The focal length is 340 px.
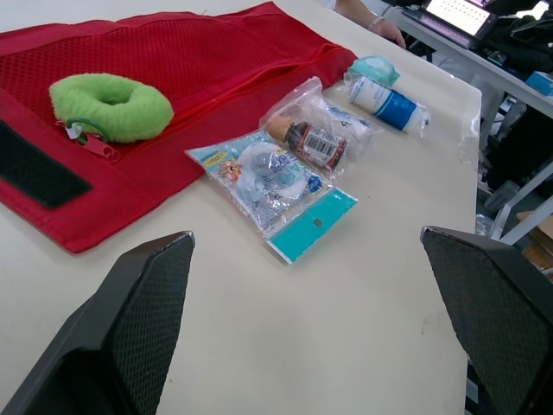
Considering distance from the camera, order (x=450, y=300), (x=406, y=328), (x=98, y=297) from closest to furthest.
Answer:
(x=98, y=297)
(x=450, y=300)
(x=406, y=328)

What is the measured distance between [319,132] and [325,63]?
6.88 inches

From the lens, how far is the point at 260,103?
0.29 metres

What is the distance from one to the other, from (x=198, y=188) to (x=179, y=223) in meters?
0.03

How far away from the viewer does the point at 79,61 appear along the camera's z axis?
232 millimetres

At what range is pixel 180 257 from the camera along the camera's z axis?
91 millimetres

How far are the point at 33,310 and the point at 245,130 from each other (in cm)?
18.0

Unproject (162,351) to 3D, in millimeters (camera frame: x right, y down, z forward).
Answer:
(-26, 32, 75)

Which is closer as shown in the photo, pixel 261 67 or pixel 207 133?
pixel 207 133

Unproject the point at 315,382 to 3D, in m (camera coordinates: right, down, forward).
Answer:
(0.016, 0.076, 0.147)

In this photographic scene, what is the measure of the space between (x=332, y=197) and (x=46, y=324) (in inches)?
6.73

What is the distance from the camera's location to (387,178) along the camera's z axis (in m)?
0.29

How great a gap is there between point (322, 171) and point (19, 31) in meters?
0.24

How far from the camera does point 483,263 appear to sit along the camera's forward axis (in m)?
0.07

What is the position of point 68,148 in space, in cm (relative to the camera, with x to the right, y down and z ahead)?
(-11.4, -3.3, 17.9)

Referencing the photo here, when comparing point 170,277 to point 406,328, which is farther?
point 406,328

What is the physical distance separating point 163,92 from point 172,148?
5.8 cm

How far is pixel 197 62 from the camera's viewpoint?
0.953 feet

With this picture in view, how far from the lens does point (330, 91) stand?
1.274 ft

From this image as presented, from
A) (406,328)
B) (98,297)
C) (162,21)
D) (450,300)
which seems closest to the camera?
(98,297)

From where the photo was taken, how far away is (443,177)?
1.108ft

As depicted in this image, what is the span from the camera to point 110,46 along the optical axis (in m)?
0.26

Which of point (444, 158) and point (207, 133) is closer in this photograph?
point (207, 133)
